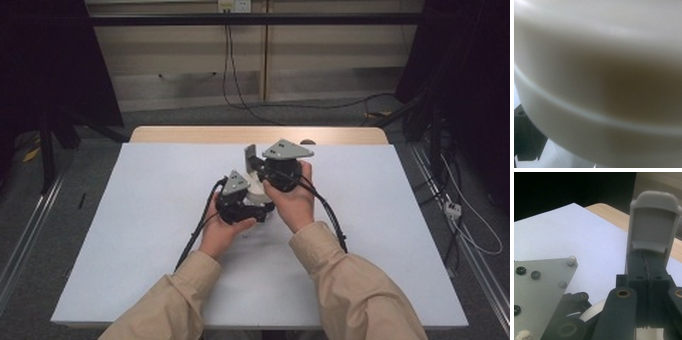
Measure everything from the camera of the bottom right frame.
For the white table at [534, 236] versus point [524, 309], the deeper object is the white table at [534, 236].
The scene depth at point [605, 268] is 0.316 m.
Point [675, 249] has a depth from the camera of 0.389 m.
Measured point to point, point [605, 268] and the white table at [534, 236] are 0.176 m apart.
